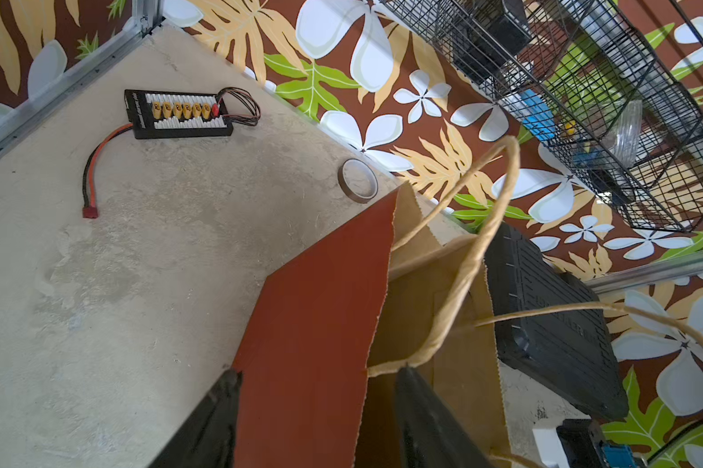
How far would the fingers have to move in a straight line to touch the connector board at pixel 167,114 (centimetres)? Something like 44.8 cm.
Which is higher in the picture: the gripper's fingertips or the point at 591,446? The gripper's fingertips are higher in the picture.
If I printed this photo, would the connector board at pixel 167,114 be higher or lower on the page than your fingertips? In the photo, the connector board at pixel 167,114 appears higher than the fingertips.
